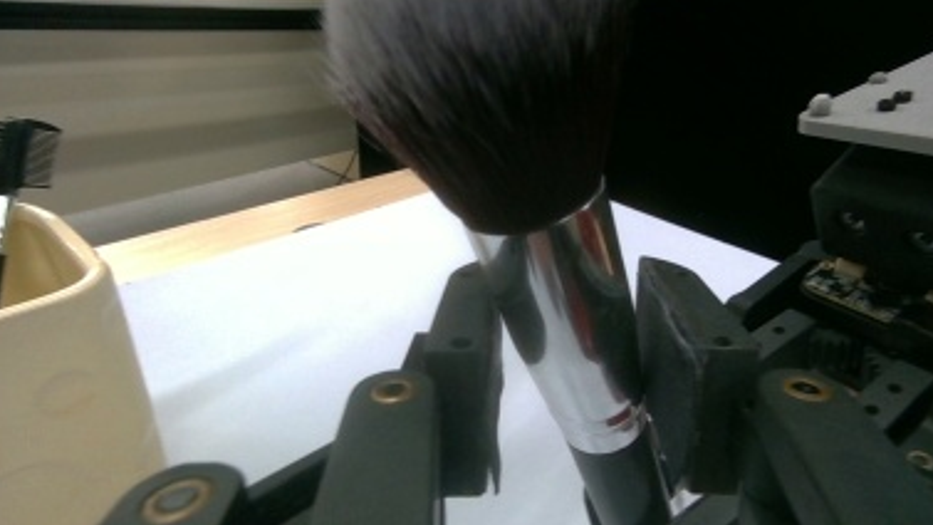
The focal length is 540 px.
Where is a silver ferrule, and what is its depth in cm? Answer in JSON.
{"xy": [555, 273], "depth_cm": 7.6}
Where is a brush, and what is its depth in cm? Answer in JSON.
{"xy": [23, 137], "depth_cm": 18.6}
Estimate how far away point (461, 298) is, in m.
0.090
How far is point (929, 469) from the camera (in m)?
0.116
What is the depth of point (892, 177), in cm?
13.7
